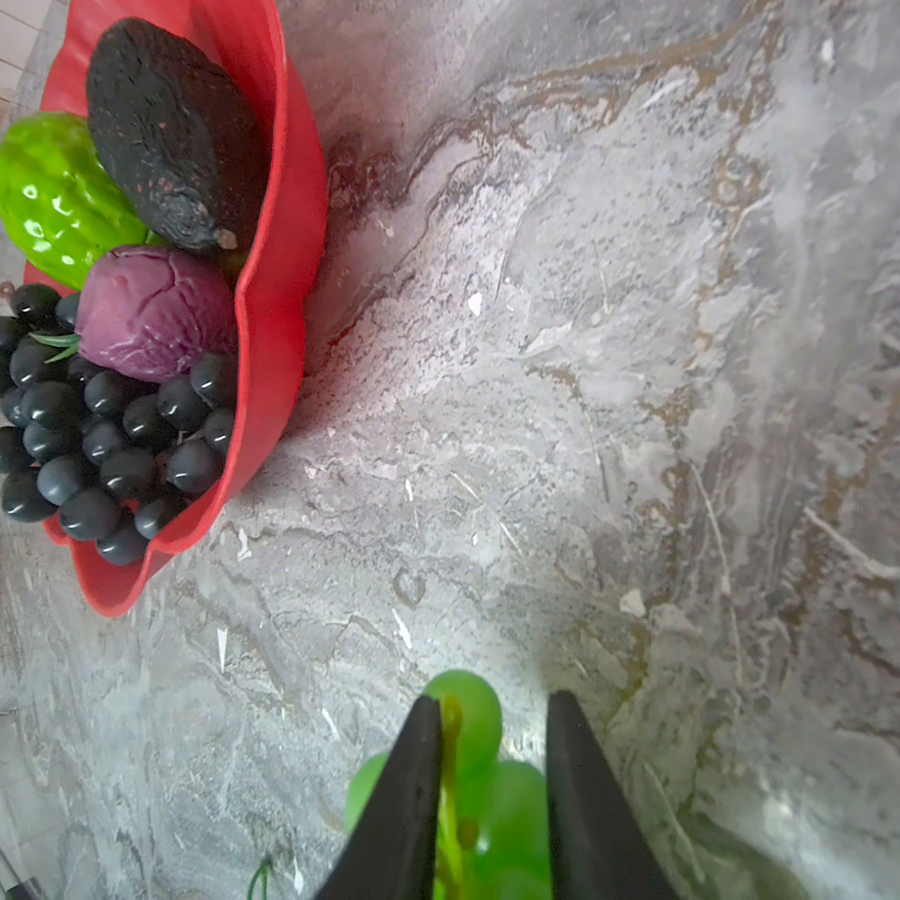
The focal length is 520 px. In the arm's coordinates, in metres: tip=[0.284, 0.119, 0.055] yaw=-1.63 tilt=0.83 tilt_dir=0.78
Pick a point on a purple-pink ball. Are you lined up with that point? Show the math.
Purple-pink ball: at (158, 301)
Spot straight below the gripper: (492, 716)
Offset right in the picture ≈ -0.148 m
Offset up in the picture ≈ 0.097 m
Picture right, in the arm's axes = (cos(yaw), sin(yaw)) = (cos(-1.63), sin(-1.63)) = (-0.059, -0.998)
Picture up, in the arm's axes = (-sin(yaw), cos(yaw)) = (0.998, -0.059)
Move = offset right × picture right + offset up × picture up = -0.148 × (-0.059, -0.998) + 0.097 × (0.998, -0.059) = (0.106, 0.142) m
Goal = tip + move = (0.284, 0.119) + (0.106, 0.142) = (0.390, 0.261) m
Distance to move = √(0.106² + 0.142²) = 0.177 m
Lined up (within 0.02 m)? 0.177 ≥ 0.02, so no
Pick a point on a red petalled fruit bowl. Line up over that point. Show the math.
Red petalled fruit bowl: at (215, 6)
Spot straight below the gripper: (492, 716)
Offset right in the picture ≈ -0.137 m
Offset up in the picture ≈ 0.204 m
Picture right, in the arm's axes = (cos(yaw), sin(yaw)) = (cos(-1.63), sin(-1.63)) = (-0.059, -0.998)
Picture up, in the arm's axes = (-sin(yaw), cos(yaw)) = (0.998, -0.059)
Move = offset right × picture right + offset up × picture up = -0.137 × (-0.059, -0.998) + 0.204 × (0.998, -0.059) = (0.212, 0.125) m
Goal = tip + move = (0.284, 0.119) + (0.212, 0.125) = (0.496, 0.244) m
Distance to move = √(0.212² + 0.125²) = 0.246 m
Lined up before the move (within 0.02 m)? 0.246 ≥ 0.02, so no
